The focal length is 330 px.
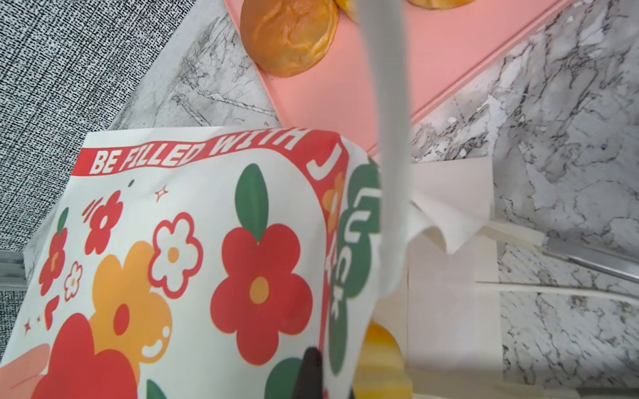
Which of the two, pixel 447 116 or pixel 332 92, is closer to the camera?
pixel 447 116

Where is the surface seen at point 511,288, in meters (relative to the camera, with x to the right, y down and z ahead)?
(0.107, 0.046, 0.185)

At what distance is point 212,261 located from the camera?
0.472 feet

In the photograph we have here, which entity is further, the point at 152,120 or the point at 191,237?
the point at 152,120

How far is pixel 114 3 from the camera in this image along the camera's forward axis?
40.7 centimetres

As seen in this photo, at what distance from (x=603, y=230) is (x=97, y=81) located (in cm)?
55.9

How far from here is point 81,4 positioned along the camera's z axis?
390 millimetres

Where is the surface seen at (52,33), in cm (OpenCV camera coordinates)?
(-32.7, -19.1, 39.2)

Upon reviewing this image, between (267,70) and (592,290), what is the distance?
0.272 m

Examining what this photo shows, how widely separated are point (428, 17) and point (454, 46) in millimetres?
34

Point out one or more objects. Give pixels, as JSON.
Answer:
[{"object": "glossy yellow roll", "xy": [385, 386]}]

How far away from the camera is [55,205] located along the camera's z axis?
47.9 cm

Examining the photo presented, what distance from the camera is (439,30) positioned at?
9.28 inches

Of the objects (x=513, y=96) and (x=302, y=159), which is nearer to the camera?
(x=302, y=159)

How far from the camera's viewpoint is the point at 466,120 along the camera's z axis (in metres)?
0.216

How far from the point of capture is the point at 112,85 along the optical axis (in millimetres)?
459

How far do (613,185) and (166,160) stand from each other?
0.242 meters

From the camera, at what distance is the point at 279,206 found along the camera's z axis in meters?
0.135
